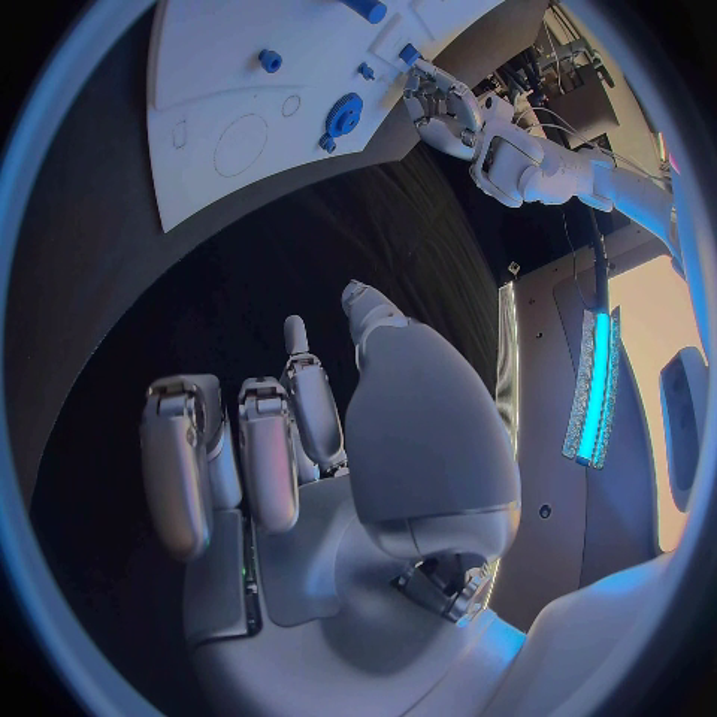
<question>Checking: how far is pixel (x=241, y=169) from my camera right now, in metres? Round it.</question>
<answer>It's roughly 0.17 m from the lens.</answer>
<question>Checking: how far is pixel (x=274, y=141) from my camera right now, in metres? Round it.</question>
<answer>It's roughly 0.17 m from the lens.</answer>
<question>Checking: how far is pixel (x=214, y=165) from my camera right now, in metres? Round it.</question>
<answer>It's roughly 0.13 m from the lens.</answer>
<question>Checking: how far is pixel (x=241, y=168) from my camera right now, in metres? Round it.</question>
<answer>It's roughly 0.17 m from the lens.</answer>
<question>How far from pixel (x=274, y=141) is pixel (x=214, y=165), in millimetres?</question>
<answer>Just about 75 mm.</answer>
